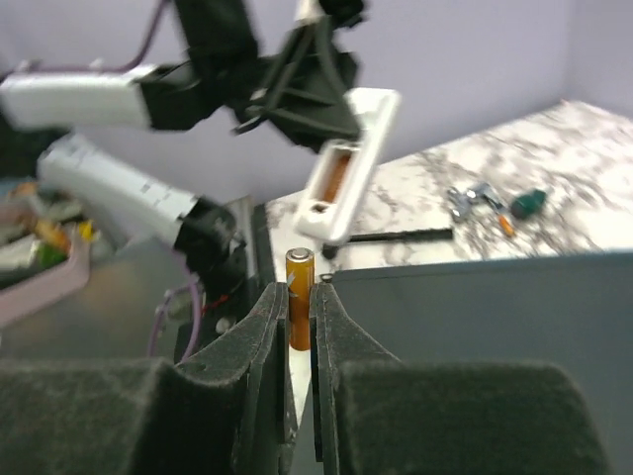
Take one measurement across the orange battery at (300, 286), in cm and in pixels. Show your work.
True size ≈ 3.8 cm
Edge pixels: (300, 247), (300, 349)
Apparent size = 349 - 247 = 102 px
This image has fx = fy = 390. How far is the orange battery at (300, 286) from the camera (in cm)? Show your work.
Distance = focal length · true size / apparent size = 390 · 3.8 / 102 = 14.5 cm
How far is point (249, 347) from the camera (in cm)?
8.4
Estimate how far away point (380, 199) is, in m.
0.721
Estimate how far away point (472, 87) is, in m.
0.824
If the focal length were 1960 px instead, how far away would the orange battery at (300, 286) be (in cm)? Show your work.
Distance = focal length · true size / apparent size = 1960 · 3.8 / 102 = 73.0 cm
